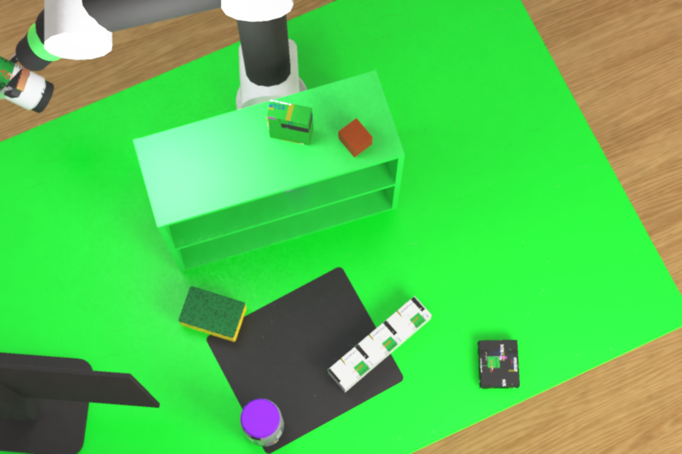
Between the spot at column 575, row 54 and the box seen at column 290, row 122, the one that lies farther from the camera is the spot at column 575, row 54.
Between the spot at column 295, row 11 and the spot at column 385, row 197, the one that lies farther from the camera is the spot at column 295, row 11.
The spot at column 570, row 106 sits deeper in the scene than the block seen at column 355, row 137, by 0.4 m.
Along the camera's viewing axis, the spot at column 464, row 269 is 2.3 m out.
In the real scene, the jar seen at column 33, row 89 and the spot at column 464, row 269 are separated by 0.8 m, point to point.
